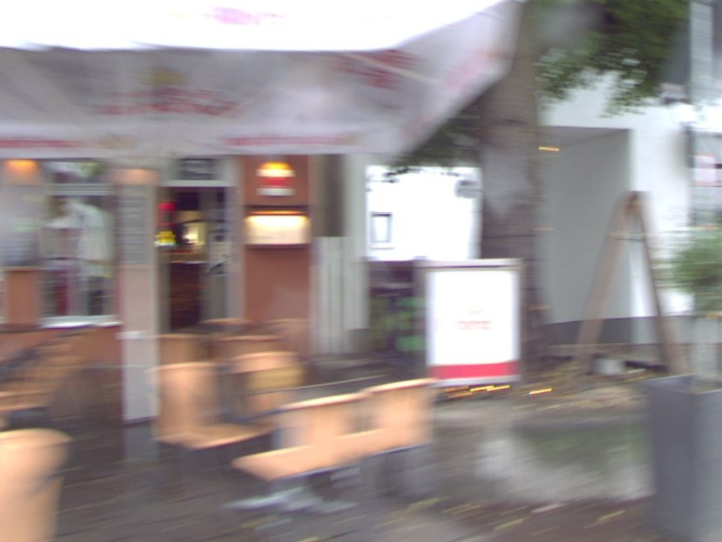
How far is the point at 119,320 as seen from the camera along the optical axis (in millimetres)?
10049

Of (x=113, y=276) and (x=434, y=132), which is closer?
(x=434, y=132)

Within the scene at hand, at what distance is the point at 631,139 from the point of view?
12.1 meters

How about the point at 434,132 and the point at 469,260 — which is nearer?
the point at 469,260

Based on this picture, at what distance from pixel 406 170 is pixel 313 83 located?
111 cm

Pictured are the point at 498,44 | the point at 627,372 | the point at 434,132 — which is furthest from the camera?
the point at 434,132

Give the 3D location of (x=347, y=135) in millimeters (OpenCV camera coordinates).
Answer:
(-108, -1184, 7589)

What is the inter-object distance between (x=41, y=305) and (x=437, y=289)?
633 cm

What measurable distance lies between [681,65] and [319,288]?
6575 millimetres

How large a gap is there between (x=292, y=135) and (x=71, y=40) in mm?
4148

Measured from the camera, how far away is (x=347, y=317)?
10.5m

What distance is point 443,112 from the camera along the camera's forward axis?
18.5ft

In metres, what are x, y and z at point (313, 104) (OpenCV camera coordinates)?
(-0.40, -1.37, 7.18)

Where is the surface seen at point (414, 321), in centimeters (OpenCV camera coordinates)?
(37, 32, 560)

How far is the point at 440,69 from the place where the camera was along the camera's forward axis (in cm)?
541

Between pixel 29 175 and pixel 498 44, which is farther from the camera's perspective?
pixel 29 175

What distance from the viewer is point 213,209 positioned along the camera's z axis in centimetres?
1163

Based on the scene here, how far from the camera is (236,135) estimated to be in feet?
24.7

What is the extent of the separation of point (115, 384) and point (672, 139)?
332 inches

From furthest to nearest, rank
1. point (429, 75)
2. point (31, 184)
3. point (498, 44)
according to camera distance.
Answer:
point (31, 184)
point (429, 75)
point (498, 44)

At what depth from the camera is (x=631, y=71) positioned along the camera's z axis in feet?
26.3

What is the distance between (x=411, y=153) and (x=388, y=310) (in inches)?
47.5

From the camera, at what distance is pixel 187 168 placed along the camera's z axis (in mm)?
10169
